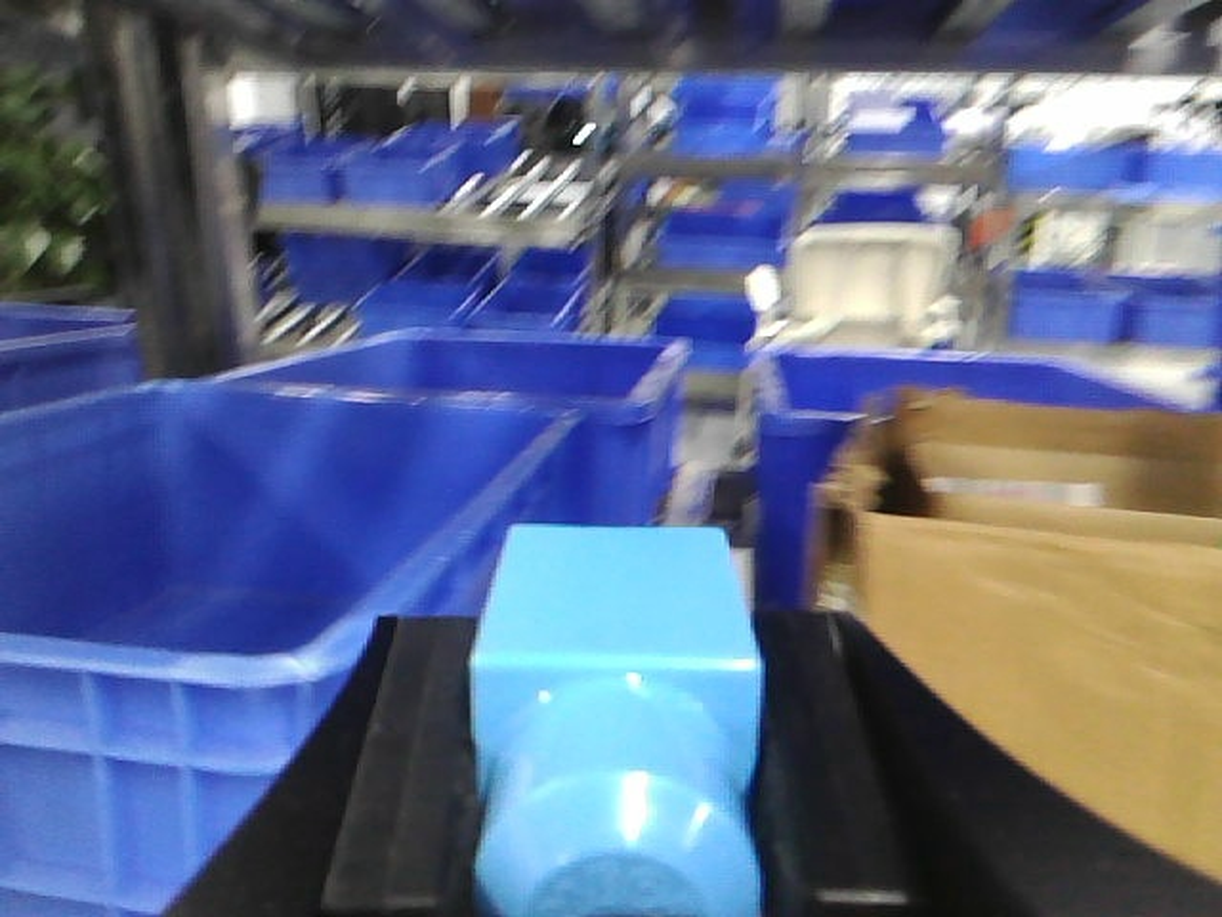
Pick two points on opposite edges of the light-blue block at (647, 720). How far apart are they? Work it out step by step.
Physical span ≈ 2.9 cm
Endpoints: (472, 720), (758, 720)
Span in the image = 758 − 472 = 286 px
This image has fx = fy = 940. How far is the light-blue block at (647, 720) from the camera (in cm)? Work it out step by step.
Depth = focal length × physical span / span in the image = 940 × 2.9 / 286 = 9.5 cm
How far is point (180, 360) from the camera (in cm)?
95.8
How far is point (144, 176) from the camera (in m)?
0.901
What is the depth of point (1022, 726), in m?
0.342
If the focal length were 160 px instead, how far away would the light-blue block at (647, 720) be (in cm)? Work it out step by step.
Depth = focal length × physical span / span in the image = 160 × 2.9 / 286 = 1.6 cm
